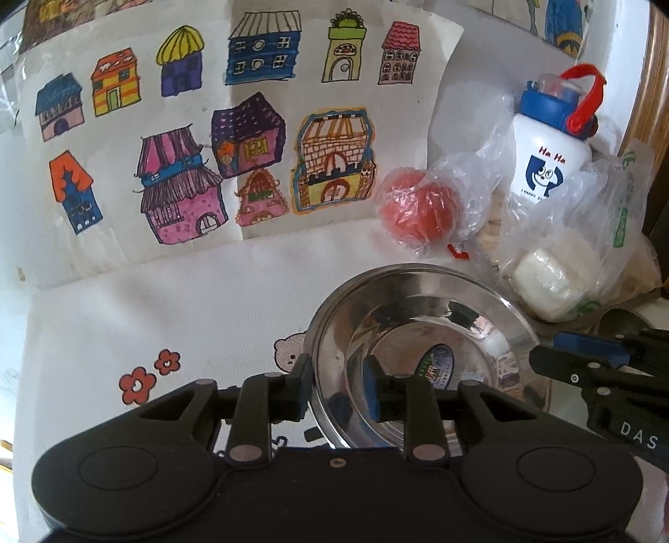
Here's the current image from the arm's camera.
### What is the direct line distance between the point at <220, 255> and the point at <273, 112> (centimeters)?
14.0 cm

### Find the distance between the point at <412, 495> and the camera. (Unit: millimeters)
46 mm

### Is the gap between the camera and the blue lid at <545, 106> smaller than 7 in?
No

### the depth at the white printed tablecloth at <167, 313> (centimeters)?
23.3 cm

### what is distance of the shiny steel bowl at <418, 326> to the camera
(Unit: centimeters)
22.6 cm

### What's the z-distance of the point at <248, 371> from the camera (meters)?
0.207 m

